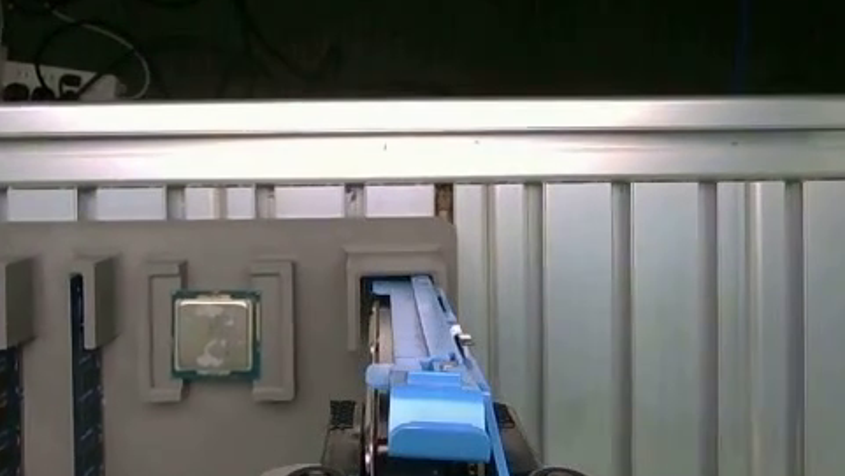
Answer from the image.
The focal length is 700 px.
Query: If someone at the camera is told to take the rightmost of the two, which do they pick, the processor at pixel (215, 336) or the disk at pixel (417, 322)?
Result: The disk
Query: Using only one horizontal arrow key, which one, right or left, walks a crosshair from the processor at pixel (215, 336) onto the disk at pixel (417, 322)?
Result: Right
